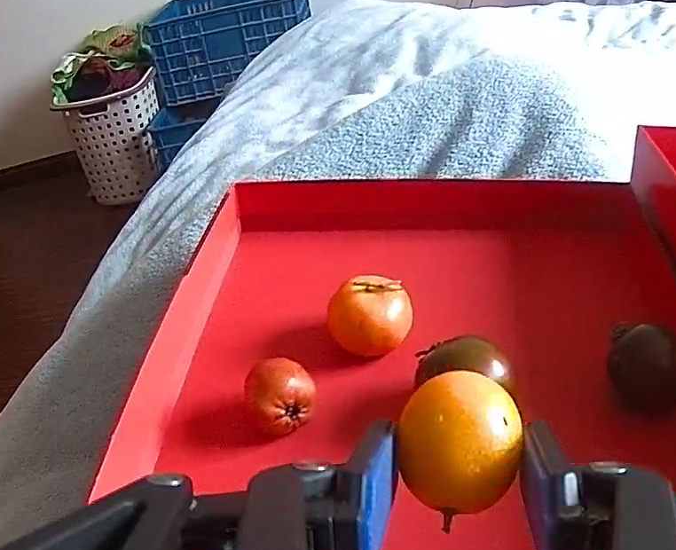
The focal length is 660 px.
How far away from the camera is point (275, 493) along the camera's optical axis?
9.5 cm

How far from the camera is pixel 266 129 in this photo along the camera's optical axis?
30.82 inches

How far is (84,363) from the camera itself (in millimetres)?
412

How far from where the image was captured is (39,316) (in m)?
1.586

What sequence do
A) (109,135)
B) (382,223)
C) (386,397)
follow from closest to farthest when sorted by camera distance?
1. (386,397)
2. (382,223)
3. (109,135)

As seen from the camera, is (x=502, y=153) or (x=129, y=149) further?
(x=129, y=149)

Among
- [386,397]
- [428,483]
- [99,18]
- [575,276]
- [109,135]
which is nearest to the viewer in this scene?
[428,483]

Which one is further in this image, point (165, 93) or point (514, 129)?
point (165, 93)

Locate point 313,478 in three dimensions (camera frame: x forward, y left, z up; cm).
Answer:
(10.6, 0.5, -3.3)

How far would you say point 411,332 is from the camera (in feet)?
1.039

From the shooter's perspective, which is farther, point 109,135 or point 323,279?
point 109,135

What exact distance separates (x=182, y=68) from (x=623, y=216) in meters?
1.638

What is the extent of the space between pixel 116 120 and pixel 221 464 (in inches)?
65.72

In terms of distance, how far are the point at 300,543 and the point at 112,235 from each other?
6.170 feet

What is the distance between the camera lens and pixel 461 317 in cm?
32.3

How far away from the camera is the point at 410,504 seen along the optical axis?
0.782ft

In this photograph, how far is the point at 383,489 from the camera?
0.116 meters

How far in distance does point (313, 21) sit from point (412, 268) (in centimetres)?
80.4

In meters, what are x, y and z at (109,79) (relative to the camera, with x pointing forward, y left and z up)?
(1.744, 0.661, 0.542)

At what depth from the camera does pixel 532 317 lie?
12.52 inches

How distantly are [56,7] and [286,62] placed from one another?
144.2cm

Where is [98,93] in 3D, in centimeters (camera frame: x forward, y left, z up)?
(174.7, 69.4, 50.3)

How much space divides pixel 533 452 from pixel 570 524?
0.024 meters
